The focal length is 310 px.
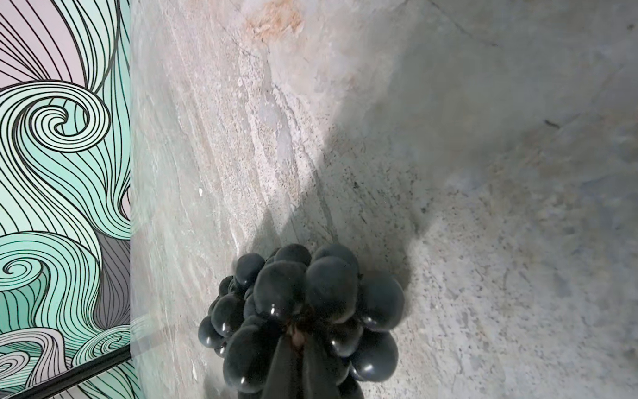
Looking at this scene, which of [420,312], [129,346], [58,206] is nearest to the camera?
[420,312]

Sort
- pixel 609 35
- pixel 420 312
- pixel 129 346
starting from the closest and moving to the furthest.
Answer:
pixel 609 35, pixel 420 312, pixel 129 346

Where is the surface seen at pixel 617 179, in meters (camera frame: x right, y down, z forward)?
(0.072, -0.005, 0.080)

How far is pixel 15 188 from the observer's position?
0.449m

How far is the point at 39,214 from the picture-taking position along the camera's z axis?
49.9 cm

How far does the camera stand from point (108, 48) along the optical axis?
39.7 centimetres

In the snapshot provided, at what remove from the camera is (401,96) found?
0.382 feet

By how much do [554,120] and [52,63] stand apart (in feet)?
1.709

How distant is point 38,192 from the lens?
474 mm

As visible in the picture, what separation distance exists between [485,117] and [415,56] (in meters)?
0.031

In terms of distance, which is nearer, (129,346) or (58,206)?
(58,206)

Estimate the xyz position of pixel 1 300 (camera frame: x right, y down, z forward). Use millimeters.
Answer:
(-598, 176, 564)

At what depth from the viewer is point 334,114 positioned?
143 millimetres

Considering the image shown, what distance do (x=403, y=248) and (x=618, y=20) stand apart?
87mm

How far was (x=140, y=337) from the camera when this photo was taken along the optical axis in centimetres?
69.0

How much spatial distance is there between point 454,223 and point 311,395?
0.231 ft

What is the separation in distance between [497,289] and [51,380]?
1.097m

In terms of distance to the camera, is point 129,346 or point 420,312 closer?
point 420,312

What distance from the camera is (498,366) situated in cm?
11.2

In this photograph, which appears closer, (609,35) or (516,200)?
(609,35)

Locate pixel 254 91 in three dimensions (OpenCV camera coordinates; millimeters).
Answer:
(-40, -63, 188)

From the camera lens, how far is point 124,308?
2.600 ft

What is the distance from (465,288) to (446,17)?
0.278 feet
